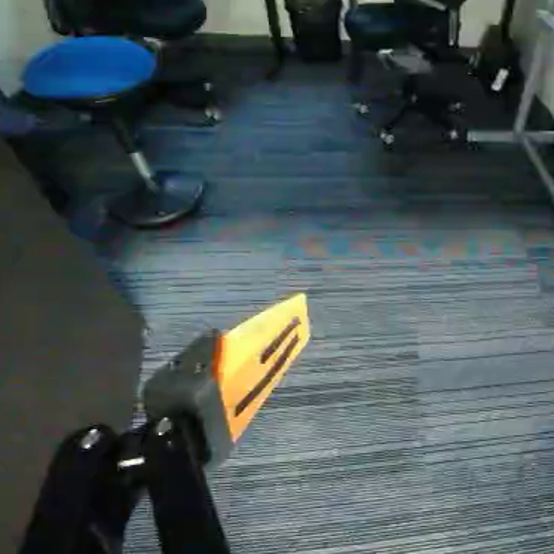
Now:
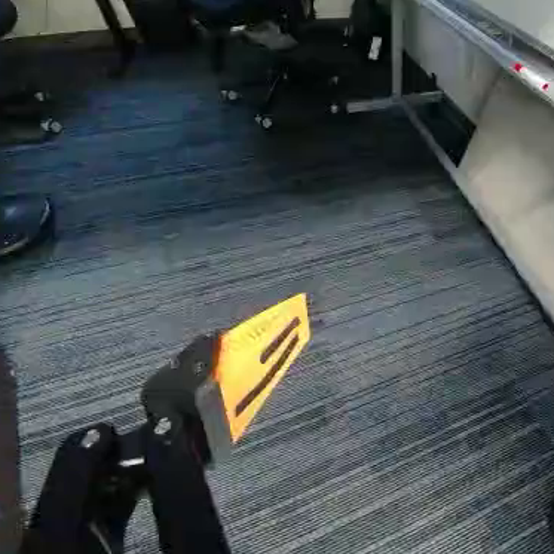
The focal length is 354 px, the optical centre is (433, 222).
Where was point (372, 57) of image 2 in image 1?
[495, 88]
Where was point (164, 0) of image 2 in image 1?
[322, 17]
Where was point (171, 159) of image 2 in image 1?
[303, 160]
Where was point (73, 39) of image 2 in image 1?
[240, 40]
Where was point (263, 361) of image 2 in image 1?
on the gripper
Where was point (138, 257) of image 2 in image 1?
[263, 248]
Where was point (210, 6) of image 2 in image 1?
[367, 29]
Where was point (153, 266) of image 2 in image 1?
[274, 259]
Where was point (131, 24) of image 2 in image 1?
[290, 34]
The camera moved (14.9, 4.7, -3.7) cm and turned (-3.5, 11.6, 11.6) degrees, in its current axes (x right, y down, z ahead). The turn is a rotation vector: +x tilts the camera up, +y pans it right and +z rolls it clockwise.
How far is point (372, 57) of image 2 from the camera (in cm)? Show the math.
In image 1: (495, 88)
Lens distortion: small
Without the rotation = (495, 88) rotated by (3.5, -11.6, -11.6) degrees = (393, 61)
Parallax in x = 393 - 372 = 21 px
Pixels from centre = 393 - 433 = -40 px
Depth = (focal length * move right - pixels from centre * move ahead) / parallax = (354 * 14.9 - (-40) * (-3.7)) / 21 = (5274.6 - 148) / 21 = 5126.6 / 21 = 244.1 cm
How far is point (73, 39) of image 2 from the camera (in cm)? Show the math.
In image 1: (240, 40)
Lens distortion: too large to triangulate
Estimated depth ≈ 225.1 cm
